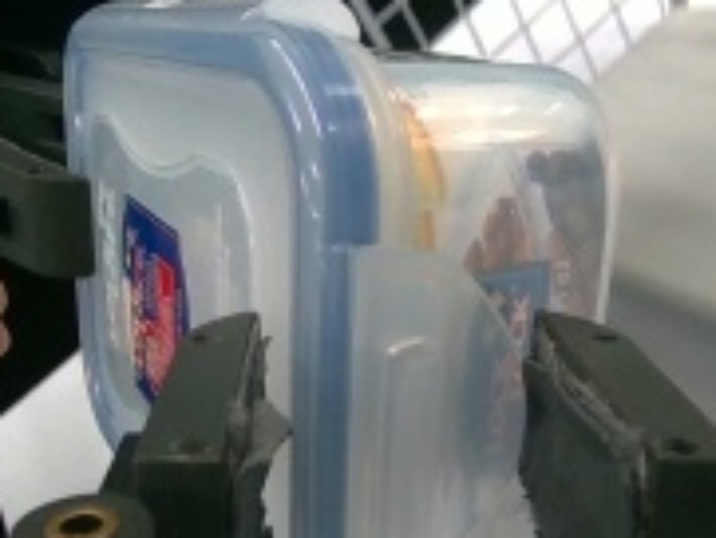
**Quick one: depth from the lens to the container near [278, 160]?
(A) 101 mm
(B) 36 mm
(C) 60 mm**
(A) 101 mm

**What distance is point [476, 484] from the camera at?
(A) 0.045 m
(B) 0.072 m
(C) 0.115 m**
(C) 0.115 m

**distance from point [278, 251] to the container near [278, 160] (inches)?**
0.4 in

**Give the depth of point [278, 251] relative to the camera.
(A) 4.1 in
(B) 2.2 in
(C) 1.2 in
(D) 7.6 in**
(A) 4.1 in

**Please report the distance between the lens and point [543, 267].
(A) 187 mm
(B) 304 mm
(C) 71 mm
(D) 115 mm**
(D) 115 mm

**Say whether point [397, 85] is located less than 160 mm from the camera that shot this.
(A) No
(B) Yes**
(B) Yes

